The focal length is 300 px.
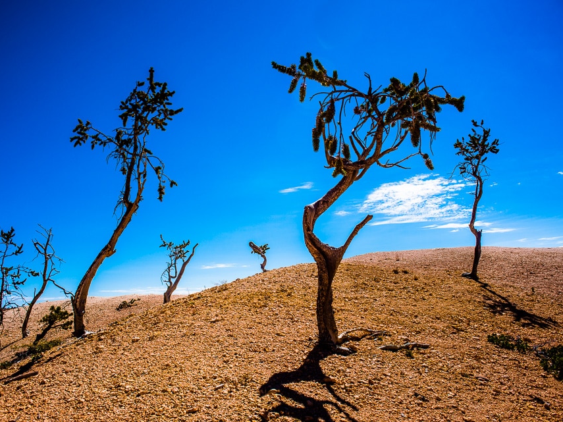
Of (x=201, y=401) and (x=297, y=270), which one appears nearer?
(x=201, y=401)

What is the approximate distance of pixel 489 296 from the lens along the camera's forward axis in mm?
14107

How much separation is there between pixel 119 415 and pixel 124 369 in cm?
194

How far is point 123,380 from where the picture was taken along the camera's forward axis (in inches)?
259

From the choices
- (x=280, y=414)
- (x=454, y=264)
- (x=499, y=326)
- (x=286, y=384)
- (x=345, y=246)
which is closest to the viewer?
(x=280, y=414)

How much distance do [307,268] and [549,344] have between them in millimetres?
10016

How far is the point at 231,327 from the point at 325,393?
4064 mm

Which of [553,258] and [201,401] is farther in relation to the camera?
[553,258]

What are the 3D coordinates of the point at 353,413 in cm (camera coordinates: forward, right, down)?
(556, 131, 372)

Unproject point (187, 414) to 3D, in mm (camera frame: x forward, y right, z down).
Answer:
(5308, -1697, 3657)

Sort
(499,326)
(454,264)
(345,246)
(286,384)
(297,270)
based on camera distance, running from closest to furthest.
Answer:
(286,384), (345,246), (499,326), (297,270), (454,264)

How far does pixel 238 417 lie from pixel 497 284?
1636 cm

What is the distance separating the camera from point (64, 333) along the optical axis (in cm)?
1659

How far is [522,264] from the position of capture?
19445 millimetres

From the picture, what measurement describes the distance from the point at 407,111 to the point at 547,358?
26.9ft

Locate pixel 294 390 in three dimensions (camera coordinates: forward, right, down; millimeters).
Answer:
(6062, 256, 3625)

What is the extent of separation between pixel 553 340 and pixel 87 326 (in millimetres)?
21585

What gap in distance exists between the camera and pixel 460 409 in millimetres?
6044

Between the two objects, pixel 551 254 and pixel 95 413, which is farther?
pixel 551 254

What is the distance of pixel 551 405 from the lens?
21.4 ft

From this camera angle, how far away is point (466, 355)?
843 centimetres

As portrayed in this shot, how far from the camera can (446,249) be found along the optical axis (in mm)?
26974

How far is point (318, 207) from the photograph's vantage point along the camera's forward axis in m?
8.56
